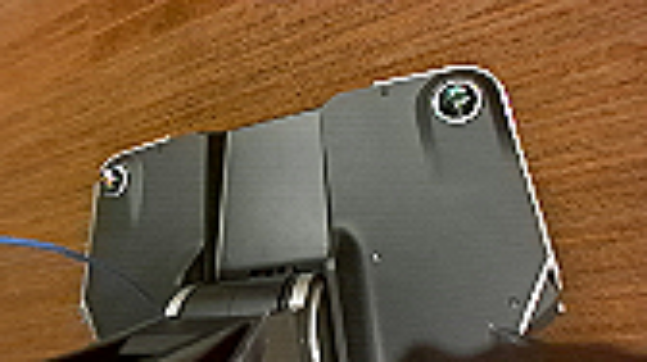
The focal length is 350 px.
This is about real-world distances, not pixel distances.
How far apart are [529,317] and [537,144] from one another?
390 millimetres

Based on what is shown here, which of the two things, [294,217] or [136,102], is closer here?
[294,217]

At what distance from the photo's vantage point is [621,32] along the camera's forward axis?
24.22 inches

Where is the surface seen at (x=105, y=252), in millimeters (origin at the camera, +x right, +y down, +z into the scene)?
(-350, 115, 561)

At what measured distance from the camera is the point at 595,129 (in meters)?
0.607

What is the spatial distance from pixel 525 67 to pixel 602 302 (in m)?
0.429

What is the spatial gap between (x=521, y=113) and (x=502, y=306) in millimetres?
423

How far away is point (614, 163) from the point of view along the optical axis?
23.29 inches

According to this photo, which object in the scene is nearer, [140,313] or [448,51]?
[140,313]

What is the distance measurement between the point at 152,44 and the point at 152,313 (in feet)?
2.487

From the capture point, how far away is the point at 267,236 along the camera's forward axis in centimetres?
49.8

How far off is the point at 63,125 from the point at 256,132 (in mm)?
800

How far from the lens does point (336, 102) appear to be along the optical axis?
1.587 ft

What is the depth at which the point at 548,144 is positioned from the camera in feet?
2.050

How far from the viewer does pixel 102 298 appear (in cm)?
54.6

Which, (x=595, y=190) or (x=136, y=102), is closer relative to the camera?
(x=595, y=190)

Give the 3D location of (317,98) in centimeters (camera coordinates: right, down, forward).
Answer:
(-1.1, -18.5, 77.7)

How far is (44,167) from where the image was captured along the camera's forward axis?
102.1 centimetres

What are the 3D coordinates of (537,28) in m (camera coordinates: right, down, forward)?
(0.405, -0.288, 0.656)

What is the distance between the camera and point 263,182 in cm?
53.0

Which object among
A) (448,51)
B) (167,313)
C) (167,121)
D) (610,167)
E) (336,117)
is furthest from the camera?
(167,121)

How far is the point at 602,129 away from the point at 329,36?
560 millimetres

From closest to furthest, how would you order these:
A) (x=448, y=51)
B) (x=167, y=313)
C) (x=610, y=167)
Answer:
(x=167, y=313) < (x=610, y=167) < (x=448, y=51)
